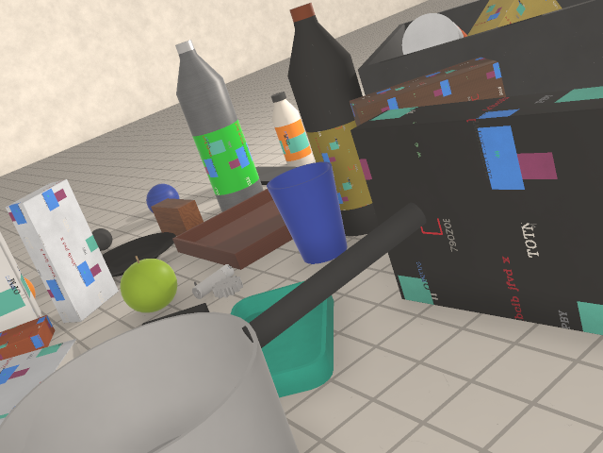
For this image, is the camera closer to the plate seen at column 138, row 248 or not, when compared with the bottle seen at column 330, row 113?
No

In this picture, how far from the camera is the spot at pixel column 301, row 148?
Approximately 54.3 inches.

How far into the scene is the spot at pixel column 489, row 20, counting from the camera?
About 33.2 inches from the camera.

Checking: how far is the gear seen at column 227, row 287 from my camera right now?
I'd estimate 34.3 inches.

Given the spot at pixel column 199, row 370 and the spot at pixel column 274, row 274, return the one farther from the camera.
Probably the spot at pixel column 274, row 274.

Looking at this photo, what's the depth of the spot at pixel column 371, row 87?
Looks like 32.5 inches.

